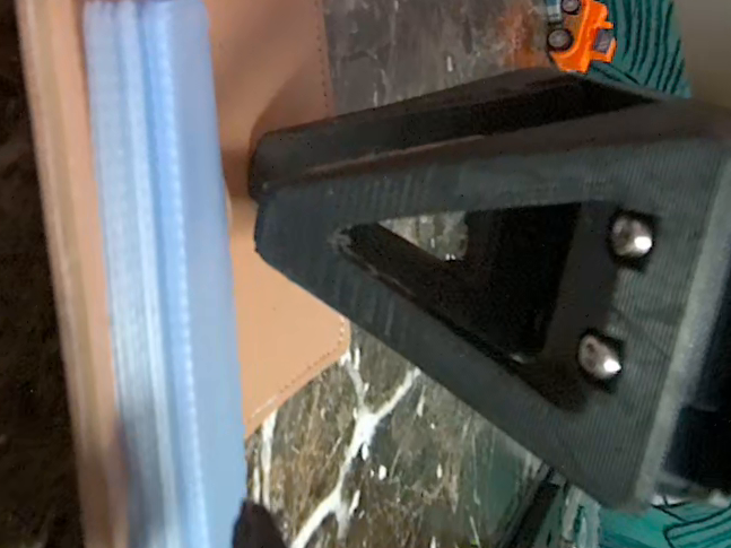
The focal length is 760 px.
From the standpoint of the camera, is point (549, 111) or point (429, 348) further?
point (549, 111)

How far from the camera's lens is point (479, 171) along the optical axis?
14.5 centimetres

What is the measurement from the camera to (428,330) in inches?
6.13

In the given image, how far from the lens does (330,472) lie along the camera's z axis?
0.829 ft

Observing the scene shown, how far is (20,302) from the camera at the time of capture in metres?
0.123

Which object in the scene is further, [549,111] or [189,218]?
[549,111]

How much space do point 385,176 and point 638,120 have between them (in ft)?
0.142

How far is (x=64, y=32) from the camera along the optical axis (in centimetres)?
9.7

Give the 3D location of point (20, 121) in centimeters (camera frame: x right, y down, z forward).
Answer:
(-5.7, -2.3, 11.8)

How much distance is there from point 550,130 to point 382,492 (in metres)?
0.176

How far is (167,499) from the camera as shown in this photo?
0.113 m

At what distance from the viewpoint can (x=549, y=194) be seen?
0.472 ft

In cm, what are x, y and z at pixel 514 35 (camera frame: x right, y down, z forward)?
(8.1, -12.6, 44.6)

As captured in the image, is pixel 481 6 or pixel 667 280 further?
pixel 481 6

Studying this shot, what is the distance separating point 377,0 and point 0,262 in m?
0.179

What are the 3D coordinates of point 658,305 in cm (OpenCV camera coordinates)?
(4.6, 0.3, 14.6)

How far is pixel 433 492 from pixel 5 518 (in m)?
0.243

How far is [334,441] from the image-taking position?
0.832ft

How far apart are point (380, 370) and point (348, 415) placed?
0.091 feet

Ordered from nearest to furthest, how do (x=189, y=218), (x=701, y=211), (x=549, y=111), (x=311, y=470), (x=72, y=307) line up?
1. (x=72, y=307)
2. (x=189, y=218)
3. (x=701, y=211)
4. (x=549, y=111)
5. (x=311, y=470)

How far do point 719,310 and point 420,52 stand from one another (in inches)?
7.25

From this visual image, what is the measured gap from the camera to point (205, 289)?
0.409 feet

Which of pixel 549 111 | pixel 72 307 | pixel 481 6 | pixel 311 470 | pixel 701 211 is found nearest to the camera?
pixel 72 307
